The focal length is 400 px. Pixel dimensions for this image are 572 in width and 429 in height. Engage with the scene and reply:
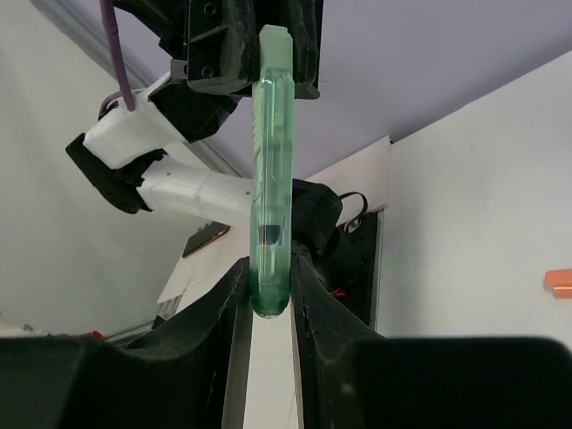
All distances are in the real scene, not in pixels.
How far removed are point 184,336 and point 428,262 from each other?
1.340 feet

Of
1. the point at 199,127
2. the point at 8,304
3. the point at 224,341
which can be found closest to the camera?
the point at 224,341

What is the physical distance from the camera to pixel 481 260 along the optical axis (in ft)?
1.301

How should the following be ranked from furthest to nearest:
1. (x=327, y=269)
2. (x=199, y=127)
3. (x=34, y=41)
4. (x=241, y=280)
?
(x=34, y=41), (x=327, y=269), (x=199, y=127), (x=241, y=280)

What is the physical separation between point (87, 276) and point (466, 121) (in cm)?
110.7

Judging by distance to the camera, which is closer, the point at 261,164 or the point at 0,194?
the point at 261,164

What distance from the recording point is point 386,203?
1.853 feet

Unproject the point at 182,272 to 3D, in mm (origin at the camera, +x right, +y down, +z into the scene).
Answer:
(-239, 135, 920)

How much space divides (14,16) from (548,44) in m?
0.851

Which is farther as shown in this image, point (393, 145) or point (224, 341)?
point (393, 145)

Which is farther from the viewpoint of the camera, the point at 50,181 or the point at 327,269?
the point at 50,181

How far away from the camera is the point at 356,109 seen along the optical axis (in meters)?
0.669

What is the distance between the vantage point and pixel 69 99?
30.99 inches

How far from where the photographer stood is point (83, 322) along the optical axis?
137.6 centimetres

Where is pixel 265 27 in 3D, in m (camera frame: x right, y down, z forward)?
(-0.007, -0.065, 0.138)

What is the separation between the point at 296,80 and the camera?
0.139 metres

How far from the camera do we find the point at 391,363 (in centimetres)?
3.2

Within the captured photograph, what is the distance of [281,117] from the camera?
12.5cm

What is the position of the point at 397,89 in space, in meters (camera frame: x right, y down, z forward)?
(0.177, -0.198, 0.628)

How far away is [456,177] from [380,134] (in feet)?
0.713

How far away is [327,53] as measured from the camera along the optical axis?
2.014ft

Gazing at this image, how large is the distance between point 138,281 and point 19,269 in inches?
14.99

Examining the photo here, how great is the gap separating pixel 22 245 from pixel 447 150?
1.146m
